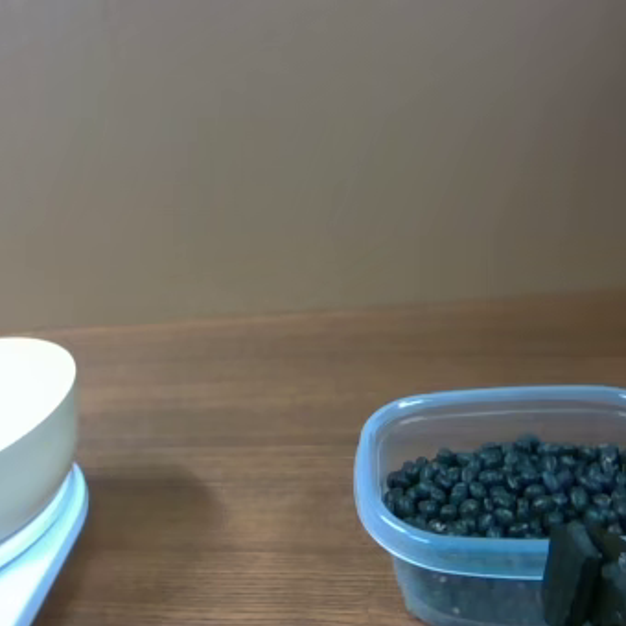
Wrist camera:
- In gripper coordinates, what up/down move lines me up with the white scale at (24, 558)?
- down: 18 cm
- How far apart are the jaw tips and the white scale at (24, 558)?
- around 28 cm
